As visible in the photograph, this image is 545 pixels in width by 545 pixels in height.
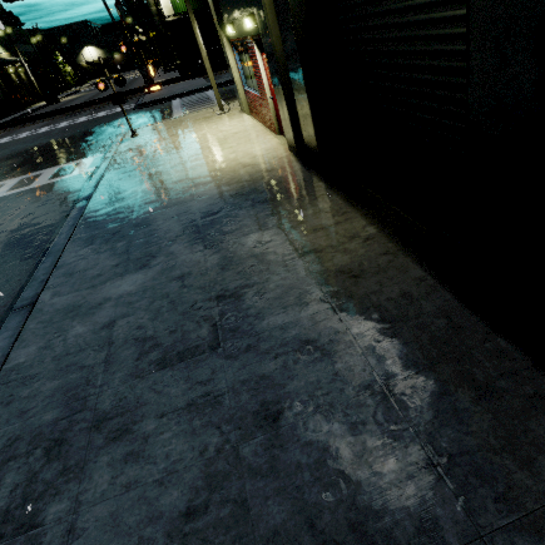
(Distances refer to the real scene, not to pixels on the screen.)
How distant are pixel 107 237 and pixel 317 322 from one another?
5331 mm

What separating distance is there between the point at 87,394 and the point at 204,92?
2884 cm

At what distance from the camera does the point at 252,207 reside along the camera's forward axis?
7367 millimetres

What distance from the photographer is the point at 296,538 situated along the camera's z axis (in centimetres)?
242

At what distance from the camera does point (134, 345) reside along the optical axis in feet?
15.3

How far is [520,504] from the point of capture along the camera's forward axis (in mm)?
2163

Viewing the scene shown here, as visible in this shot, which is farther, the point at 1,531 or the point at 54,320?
the point at 54,320

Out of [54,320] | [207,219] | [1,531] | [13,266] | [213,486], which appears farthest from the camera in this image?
[13,266]

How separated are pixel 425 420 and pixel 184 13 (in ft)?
158

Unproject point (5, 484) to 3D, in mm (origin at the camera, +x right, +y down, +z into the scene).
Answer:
(-2147, 1733, 3493)

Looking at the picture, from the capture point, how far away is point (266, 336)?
4.15 metres

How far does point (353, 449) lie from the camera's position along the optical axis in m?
2.79

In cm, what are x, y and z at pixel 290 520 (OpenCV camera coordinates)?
(12, 159, 252)

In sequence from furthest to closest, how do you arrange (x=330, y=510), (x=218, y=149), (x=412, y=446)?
(x=218, y=149)
(x=412, y=446)
(x=330, y=510)

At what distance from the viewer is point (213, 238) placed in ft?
21.7

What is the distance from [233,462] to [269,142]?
31.5ft

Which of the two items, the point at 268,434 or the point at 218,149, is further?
the point at 218,149

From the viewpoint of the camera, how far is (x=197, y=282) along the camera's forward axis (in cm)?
553

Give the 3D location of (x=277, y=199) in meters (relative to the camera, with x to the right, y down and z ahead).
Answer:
(0.13, -1.31, 7.37)

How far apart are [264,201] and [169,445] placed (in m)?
5.01

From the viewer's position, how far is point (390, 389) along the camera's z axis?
3.13 meters

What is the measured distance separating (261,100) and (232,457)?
11.8 metres
